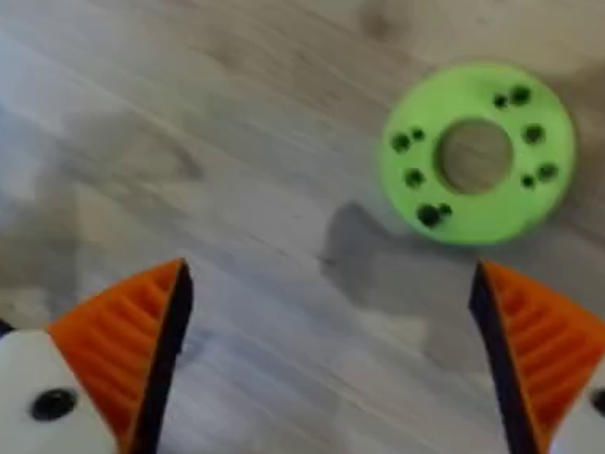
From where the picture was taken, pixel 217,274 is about 14.2 inches away.
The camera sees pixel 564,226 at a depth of 11.1 inches.
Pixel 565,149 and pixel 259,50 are 6.7 inches apart.
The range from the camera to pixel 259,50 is 12.9 inches.
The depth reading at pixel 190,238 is 14.3 inches.
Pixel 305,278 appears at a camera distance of 13.4 inches.
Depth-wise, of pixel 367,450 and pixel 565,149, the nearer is pixel 565,149.
